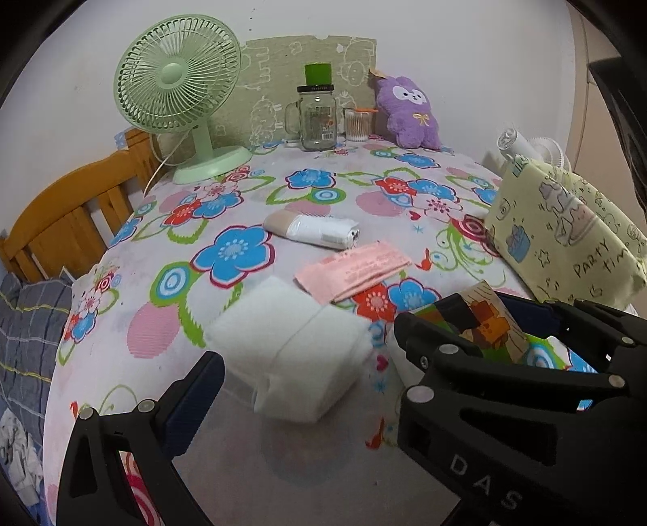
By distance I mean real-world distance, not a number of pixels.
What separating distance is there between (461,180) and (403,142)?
19.0 centimetres

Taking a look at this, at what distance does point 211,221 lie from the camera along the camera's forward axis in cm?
27.2

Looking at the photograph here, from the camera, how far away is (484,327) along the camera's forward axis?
0.370ft

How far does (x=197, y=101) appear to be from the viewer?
27.3 centimetres

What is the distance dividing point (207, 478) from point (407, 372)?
13.3 cm

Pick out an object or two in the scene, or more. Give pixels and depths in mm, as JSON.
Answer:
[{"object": "flowered desk", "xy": [226, 194], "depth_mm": 325}, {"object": "pink cloth", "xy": [356, 271], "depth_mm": 183}]

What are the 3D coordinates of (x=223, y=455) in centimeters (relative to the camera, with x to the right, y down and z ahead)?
(-5.6, 9.4, 10.3)

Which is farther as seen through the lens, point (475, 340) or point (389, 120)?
point (389, 120)

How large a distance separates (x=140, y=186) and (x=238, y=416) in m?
0.63

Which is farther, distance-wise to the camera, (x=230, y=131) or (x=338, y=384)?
(x=230, y=131)

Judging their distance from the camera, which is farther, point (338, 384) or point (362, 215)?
point (362, 215)

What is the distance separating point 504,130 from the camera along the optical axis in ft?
2.00

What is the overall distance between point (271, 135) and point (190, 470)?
0.64m

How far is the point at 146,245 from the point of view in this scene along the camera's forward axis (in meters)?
0.25

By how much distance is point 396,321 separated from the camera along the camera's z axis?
0.386 feet

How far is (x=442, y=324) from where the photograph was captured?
12.0cm

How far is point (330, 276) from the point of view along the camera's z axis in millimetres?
179

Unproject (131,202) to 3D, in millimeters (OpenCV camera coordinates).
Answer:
(-537, -222, 505)
